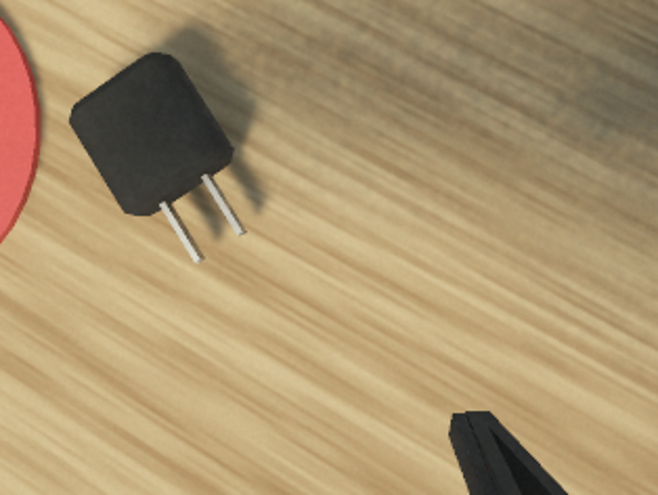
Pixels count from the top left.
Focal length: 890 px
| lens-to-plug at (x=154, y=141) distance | 21.0 cm. |
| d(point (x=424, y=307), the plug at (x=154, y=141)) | 7.9 cm. |
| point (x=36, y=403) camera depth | 23.7 cm. |
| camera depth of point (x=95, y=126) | 21.1 cm. |
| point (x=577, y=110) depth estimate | 22.3 cm. |
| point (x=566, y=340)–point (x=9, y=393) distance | 14.6 cm. |
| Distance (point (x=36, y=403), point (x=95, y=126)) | 8.0 cm. |
